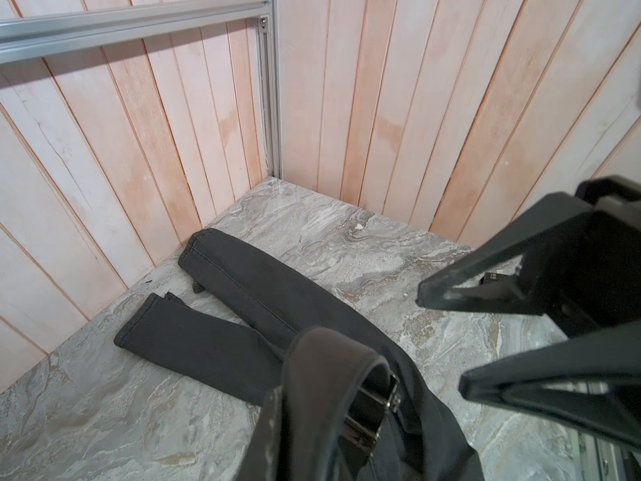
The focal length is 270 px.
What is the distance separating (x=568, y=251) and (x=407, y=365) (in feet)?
1.016

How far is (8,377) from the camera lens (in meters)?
0.337

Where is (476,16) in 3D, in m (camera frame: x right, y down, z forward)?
(0.238, -0.324, 0.452)

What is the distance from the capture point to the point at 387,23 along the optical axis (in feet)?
1.640

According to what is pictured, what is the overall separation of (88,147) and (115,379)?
1.049 feet

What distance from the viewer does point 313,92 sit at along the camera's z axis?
62.4cm

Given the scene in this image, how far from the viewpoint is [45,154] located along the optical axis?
0.312 metres

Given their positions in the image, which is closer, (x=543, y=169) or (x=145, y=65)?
(x=145, y=65)

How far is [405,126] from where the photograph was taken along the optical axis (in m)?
0.585

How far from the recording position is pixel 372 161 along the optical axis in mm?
657

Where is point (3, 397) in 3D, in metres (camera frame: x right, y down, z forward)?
(-0.454, 0.211, 0.332)

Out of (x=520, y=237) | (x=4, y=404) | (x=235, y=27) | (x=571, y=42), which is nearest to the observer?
(x=520, y=237)

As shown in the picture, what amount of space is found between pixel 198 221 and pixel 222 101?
0.245m

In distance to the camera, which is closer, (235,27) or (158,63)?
(158,63)

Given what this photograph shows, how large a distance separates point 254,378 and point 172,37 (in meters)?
0.516

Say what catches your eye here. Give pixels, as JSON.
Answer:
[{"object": "dark buckle", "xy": [371, 399]}]

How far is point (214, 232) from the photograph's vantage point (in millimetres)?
541

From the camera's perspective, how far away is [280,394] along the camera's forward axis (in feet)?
0.274
